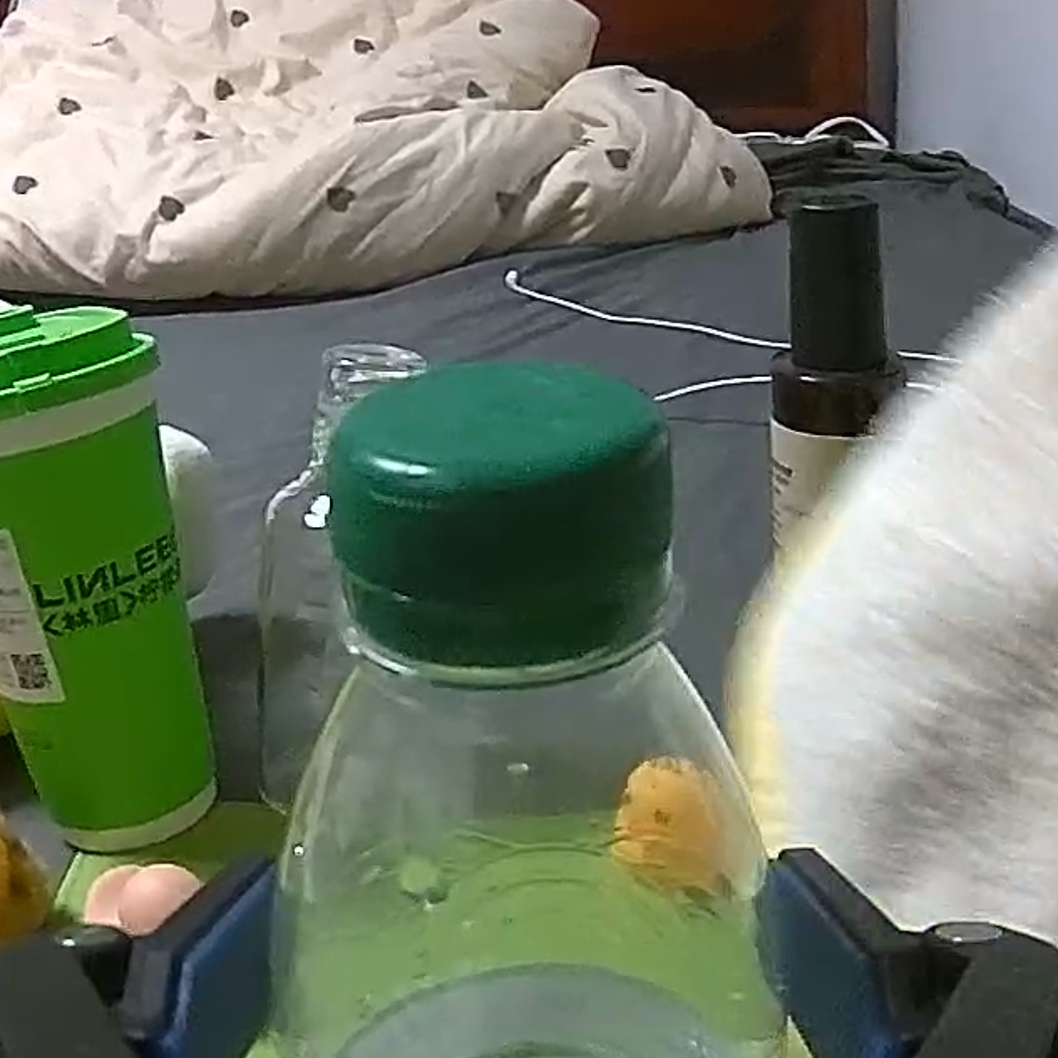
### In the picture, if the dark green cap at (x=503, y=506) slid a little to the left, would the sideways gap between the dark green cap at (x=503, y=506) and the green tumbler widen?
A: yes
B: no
B

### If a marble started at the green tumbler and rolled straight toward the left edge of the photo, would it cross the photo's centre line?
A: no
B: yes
A

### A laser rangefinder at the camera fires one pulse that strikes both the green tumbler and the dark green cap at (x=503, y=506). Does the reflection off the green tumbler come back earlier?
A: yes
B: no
B

